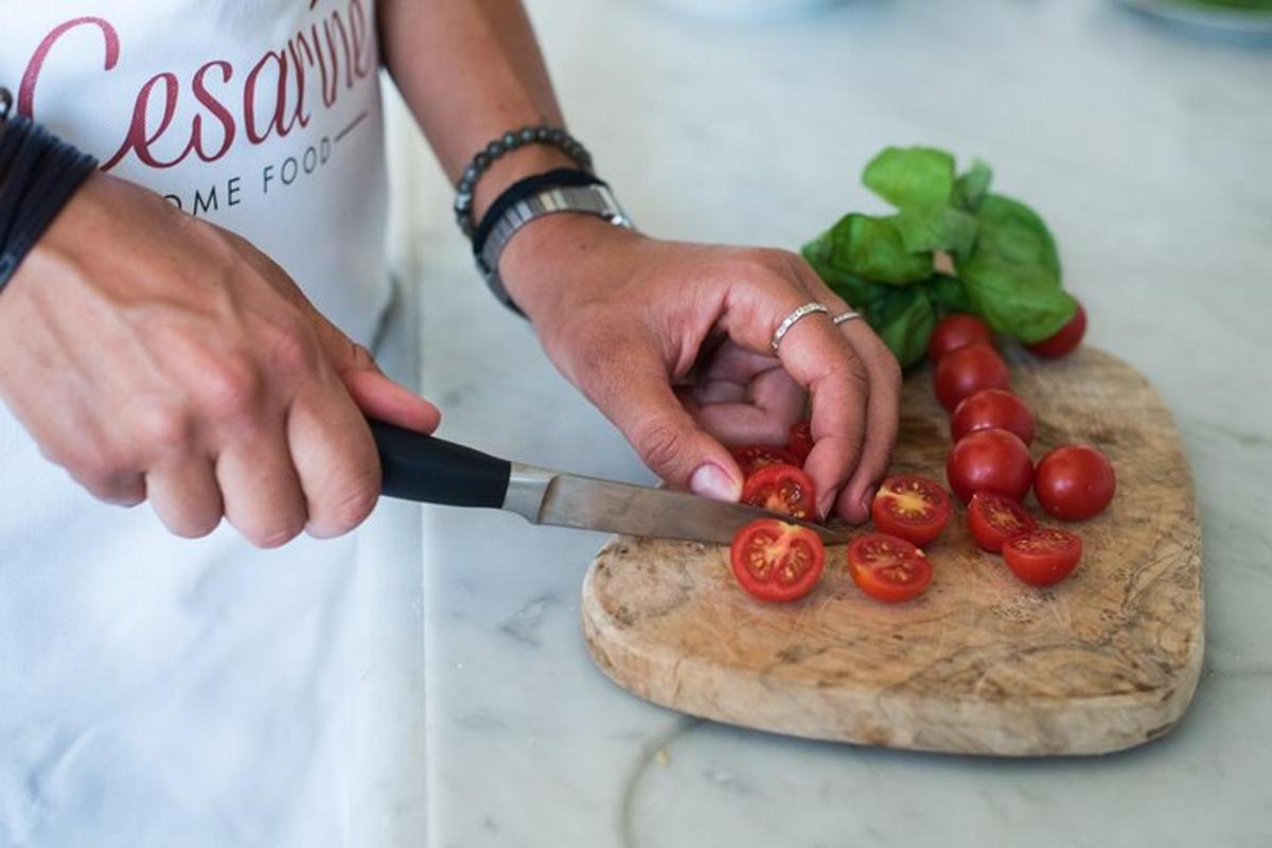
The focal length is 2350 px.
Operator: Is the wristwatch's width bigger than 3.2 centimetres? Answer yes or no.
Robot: Yes
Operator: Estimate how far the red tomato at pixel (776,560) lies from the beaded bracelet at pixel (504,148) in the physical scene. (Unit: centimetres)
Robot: 22.2 centimetres
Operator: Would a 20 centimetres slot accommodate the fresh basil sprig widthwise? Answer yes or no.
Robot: Yes
